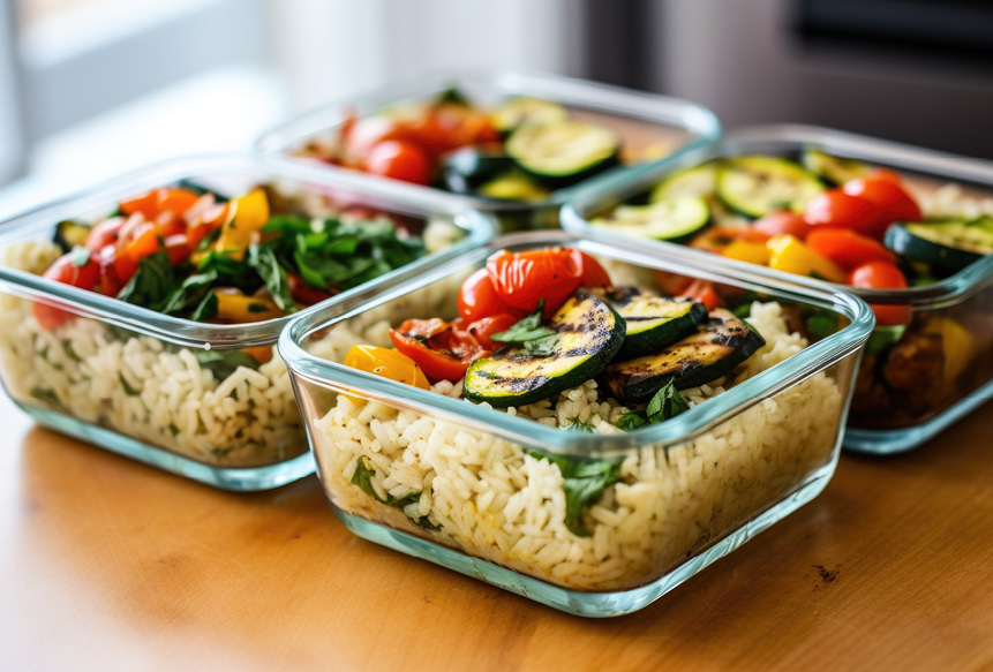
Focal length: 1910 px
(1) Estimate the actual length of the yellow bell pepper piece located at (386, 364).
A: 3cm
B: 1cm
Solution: A
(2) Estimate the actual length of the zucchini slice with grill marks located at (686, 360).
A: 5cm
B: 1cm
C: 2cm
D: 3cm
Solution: A
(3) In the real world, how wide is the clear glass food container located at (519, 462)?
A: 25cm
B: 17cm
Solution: B
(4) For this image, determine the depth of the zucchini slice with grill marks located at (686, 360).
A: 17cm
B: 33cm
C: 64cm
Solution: C
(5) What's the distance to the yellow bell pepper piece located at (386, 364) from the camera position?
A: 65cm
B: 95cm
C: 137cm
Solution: A
